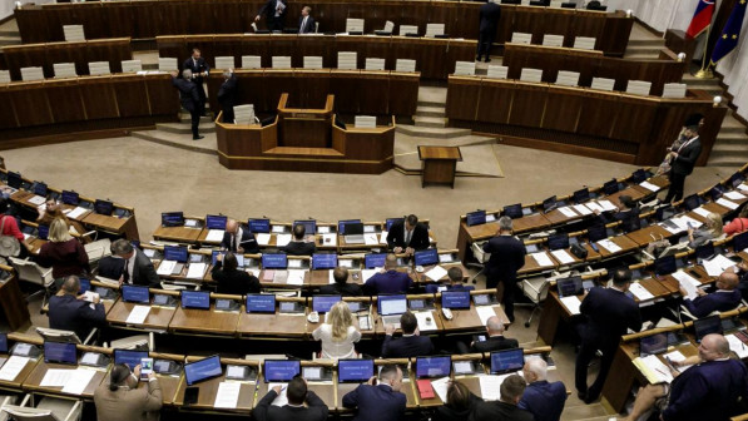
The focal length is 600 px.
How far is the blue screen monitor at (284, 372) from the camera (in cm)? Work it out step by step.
Opposite edges: (262, 371), (301, 370)
Physical size ≈ 38.3 cm
Apparent size = √((301 − 262)² + (371 − 370)²) = 39 px
Depth = focal length × physical size ÷ apparent size = 600 × 38.3 ÷ 39 = 589.2 cm
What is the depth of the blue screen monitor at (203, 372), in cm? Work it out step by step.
Opposite edges: (184, 376), (222, 366)
Physical size ≈ 38.4 cm
Apparent size = √((222 − 184)² + (376 − 366)²) = 39 px
Depth = focal length × physical size ÷ apparent size = 600 × 38.4 ÷ 39 = 590.8 cm
